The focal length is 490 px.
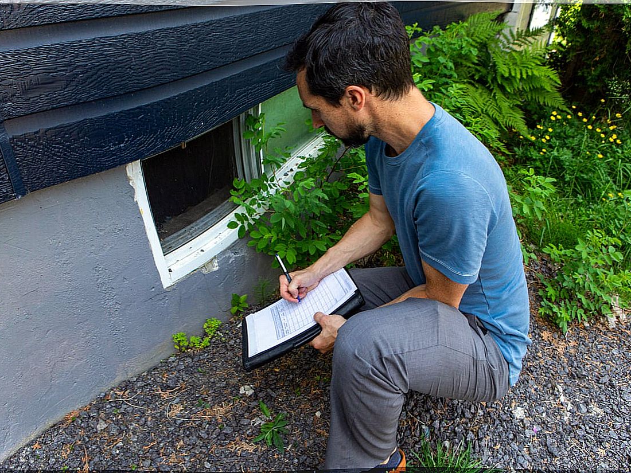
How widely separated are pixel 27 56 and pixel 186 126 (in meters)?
0.67

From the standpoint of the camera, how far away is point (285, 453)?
2079 mm

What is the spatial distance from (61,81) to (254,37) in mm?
964

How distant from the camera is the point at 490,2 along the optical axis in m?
5.65

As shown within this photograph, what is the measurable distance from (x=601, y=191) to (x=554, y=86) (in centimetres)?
154

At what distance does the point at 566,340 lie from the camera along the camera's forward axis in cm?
277

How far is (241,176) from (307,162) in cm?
39

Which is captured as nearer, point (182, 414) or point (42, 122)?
point (42, 122)

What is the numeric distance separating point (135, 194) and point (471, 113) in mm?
2825

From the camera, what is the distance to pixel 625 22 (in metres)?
4.81

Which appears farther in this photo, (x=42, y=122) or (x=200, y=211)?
(x=200, y=211)

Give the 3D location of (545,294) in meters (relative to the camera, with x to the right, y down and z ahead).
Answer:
(1.37, 0.35, 2.92)

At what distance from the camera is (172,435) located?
6.85ft

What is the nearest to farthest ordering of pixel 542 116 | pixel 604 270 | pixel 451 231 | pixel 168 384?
pixel 451 231 < pixel 168 384 < pixel 604 270 < pixel 542 116

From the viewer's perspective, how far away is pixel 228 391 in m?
2.30

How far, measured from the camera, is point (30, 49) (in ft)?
4.69

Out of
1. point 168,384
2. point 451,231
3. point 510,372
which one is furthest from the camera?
point 168,384

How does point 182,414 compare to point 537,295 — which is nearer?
point 182,414

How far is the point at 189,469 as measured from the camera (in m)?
1.99

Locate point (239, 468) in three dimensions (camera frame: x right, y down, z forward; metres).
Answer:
(-0.31, 0.94, 2.01)

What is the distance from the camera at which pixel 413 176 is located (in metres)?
1.64

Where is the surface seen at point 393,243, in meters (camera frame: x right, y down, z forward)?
(0.46, 0.04, 2.89)

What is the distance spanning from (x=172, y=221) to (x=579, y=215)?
116 inches
